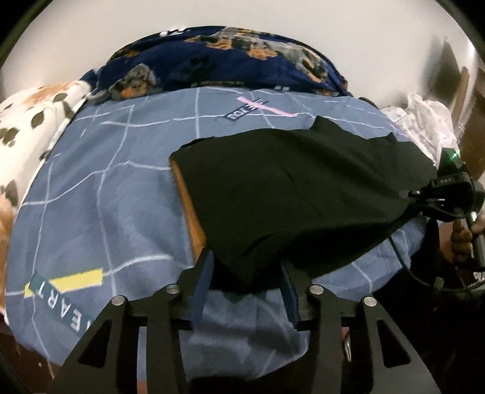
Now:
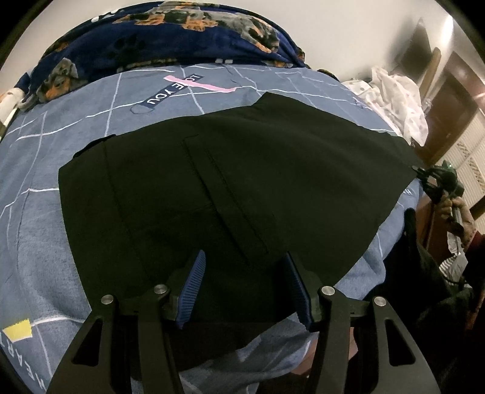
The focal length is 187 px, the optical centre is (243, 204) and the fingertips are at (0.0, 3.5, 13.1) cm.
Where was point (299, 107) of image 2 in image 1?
[346, 133]
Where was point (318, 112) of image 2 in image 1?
[361, 138]
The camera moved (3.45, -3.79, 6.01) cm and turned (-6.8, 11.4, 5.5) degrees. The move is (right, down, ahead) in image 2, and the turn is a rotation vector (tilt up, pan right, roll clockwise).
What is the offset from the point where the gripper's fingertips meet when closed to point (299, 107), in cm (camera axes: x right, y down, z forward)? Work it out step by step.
In image 1: (346, 133)
Lens distortion: too large to triangulate
Estimated depth: about 23.5 cm
Right of the camera: about 8.1 cm
Down from the camera: about -14.1 cm
From the fingertips = (right, down, depth) - fingertips = (8.1, -14.1, 23.5) - (0.0, 3.5, 13.1) = (8.1, -17.6, 10.4) cm
If I closed now, would that point be between the fingertips? no
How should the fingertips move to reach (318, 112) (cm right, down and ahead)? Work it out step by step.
In image 1: (361, 138)
Lens distortion: too large to triangulate
Estimated depth: about 24.3 cm
Right of the camera: about 11.5 cm
Down from the camera: about -14.0 cm
From the fingertips = (right, down, depth) - fingertips = (11.5, -14.0, 24.3) - (0.0, 3.5, 13.1) = (11.5, -17.5, 11.2) cm
If I closed now, would that point be between the fingertips? no
